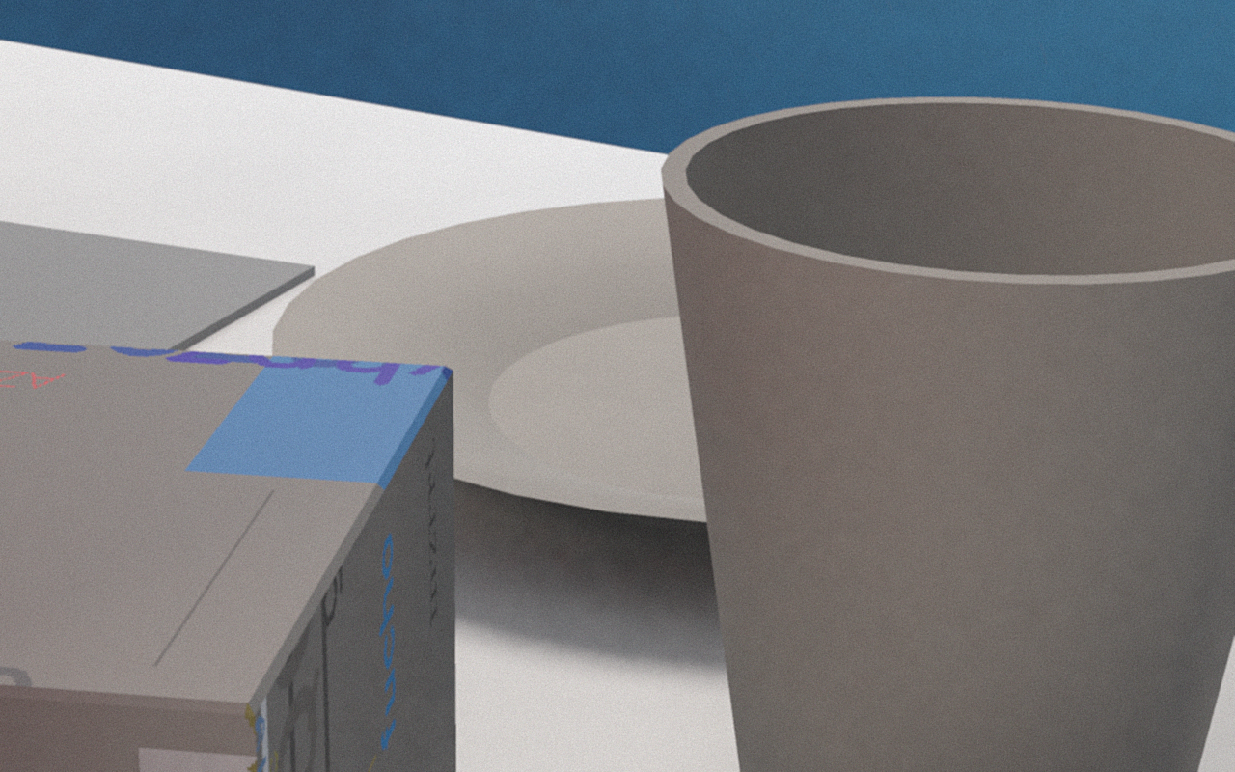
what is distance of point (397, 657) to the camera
12.0 inches
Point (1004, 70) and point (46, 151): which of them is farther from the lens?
point (1004, 70)
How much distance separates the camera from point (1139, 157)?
14.1 inches
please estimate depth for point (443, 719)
13.2 inches
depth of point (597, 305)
20.7 inches
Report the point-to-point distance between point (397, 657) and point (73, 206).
12.8 inches
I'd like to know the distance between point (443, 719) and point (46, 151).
13.8 inches
